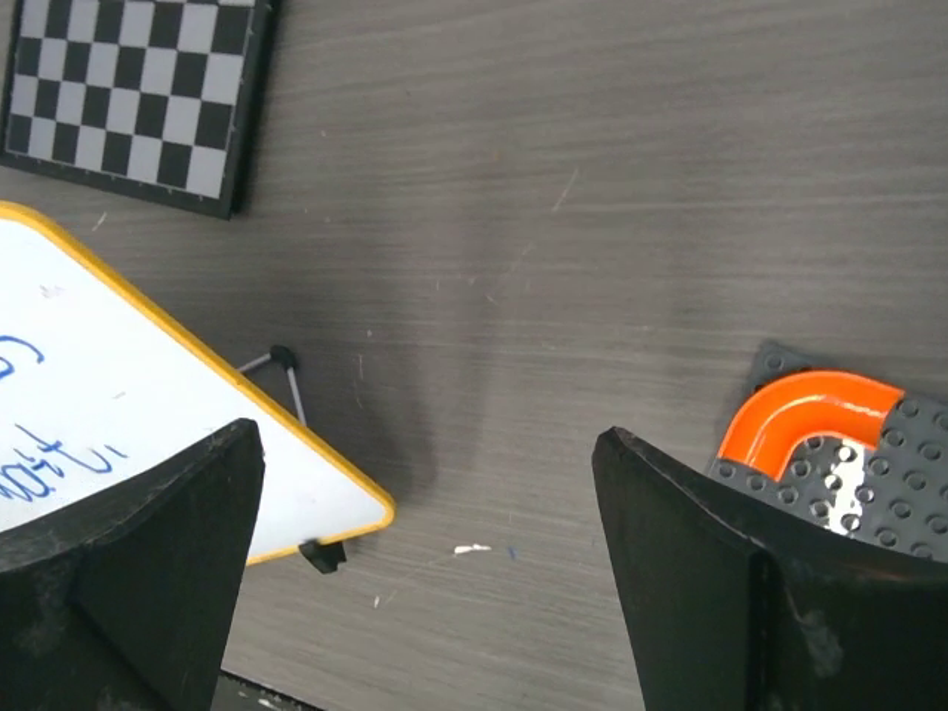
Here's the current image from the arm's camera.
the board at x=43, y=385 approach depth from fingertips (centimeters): 13.1
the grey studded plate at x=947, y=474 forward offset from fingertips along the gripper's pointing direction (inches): 2.9
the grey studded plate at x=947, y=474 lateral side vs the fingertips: right
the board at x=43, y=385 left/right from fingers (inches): left 8.3
